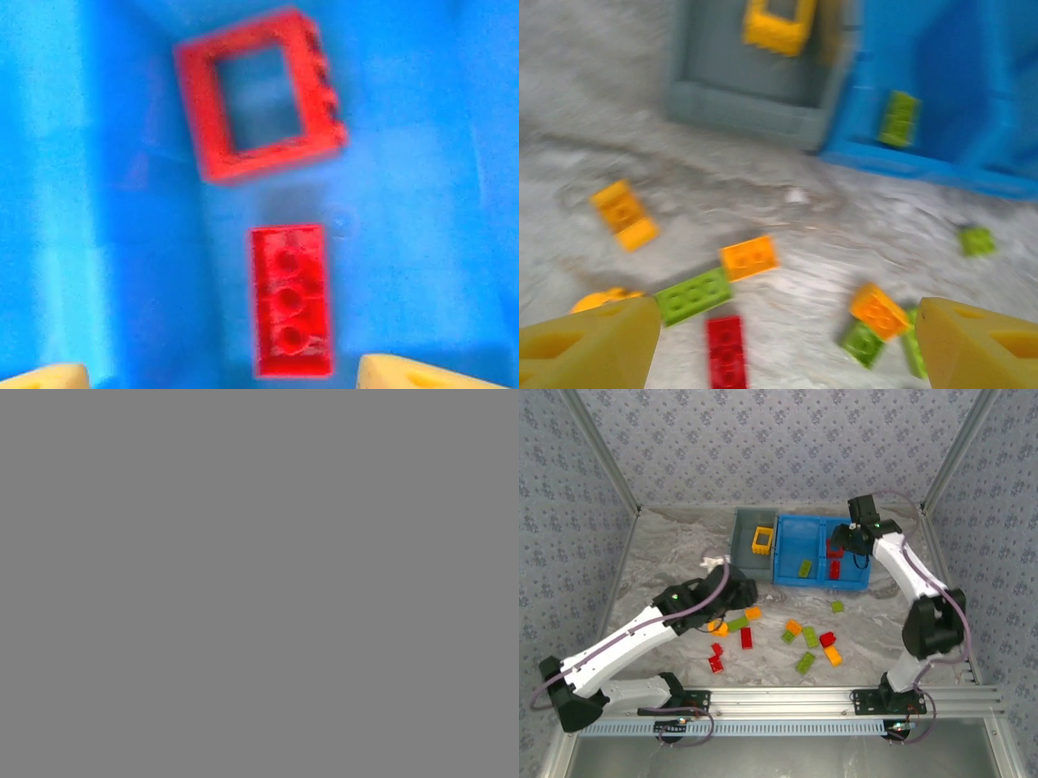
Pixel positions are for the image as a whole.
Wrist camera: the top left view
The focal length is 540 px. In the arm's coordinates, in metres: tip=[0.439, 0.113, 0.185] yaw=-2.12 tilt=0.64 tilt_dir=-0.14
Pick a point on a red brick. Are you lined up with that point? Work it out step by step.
Red brick: at (292, 301)
Going straight down, the gripper lands at: (316, 308)
Gap right in the image: about -0.010 m
Gap up in the image: about 0.003 m
Image right, in the arm's axes = (cos(yaw), sin(yaw)) = (cos(-2.12), sin(-2.12)) = (-0.522, -0.853)
Image up, in the arm's axes = (-sin(yaw), cos(yaw)) = (0.853, -0.522)
Move = gap right * image right + gap up * image up = -0.010 * (-0.522, -0.853) + 0.003 * (0.853, -0.522) = (0.008, 0.007) m
Target = tip + move = (0.439, 0.113) + (0.008, 0.007) = (0.447, 0.120) m
Length of the move = sqrt(0.008^2 + 0.007^2) = 0.011 m
Lined up (within 0.02 m)? 0.011 < 0.02, so yes
